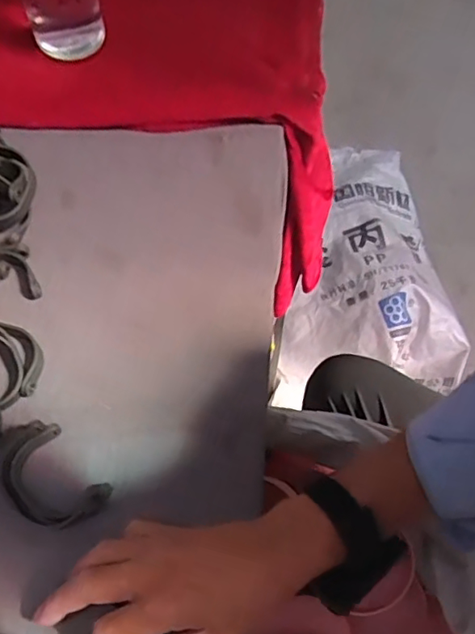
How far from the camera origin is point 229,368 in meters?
0.457

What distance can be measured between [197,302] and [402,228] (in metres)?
1.054

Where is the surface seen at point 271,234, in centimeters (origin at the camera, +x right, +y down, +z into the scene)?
(3.2, -6.4, 53.4)

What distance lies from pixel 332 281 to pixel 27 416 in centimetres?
94.5

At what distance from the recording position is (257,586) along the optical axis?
0.306m

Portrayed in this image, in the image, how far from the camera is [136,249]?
1.699ft

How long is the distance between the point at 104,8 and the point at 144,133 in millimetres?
166

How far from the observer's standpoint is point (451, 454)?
0.332 metres

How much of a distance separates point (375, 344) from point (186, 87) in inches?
28.88

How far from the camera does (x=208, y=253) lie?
1.704 ft

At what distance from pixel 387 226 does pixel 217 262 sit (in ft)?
3.177

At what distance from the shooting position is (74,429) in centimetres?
42.1

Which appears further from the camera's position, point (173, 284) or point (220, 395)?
point (173, 284)

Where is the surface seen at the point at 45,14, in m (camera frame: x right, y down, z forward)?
(-0.196, -0.290, 0.668)

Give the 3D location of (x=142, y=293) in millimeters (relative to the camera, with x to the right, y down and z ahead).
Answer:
(-82, -10, 498)

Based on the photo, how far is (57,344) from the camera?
1.534 ft

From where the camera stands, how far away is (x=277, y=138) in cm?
60.1

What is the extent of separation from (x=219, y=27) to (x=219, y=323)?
1.060ft

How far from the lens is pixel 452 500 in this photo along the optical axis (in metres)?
0.333
